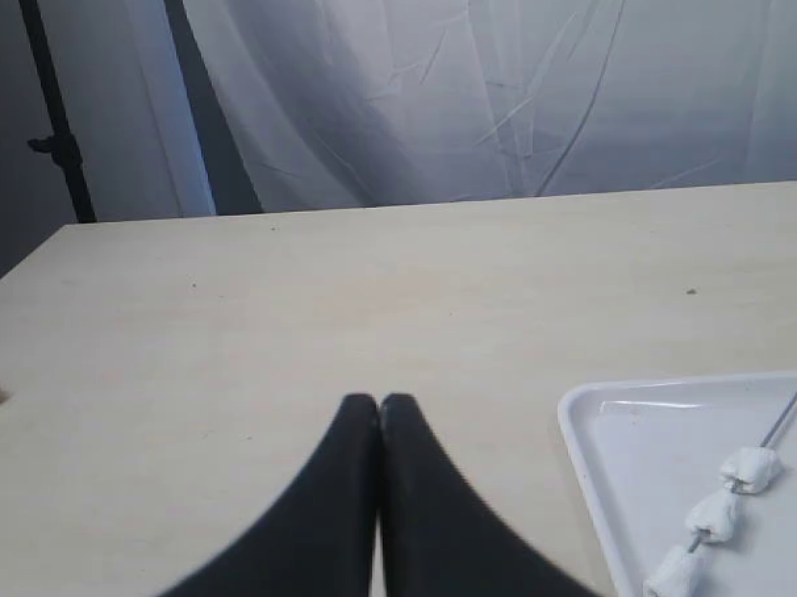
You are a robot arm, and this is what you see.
[request] What forward distance along the gripper's pointing direction separates the fingertips from the tray at <587, 455>?
[reply] 19.1 cm
[request] If the end effector should aim straight at the tray at <587, 455>, what in-plane move is needed?
[reply] right by 11.3 cm, then down by 14.6 cm
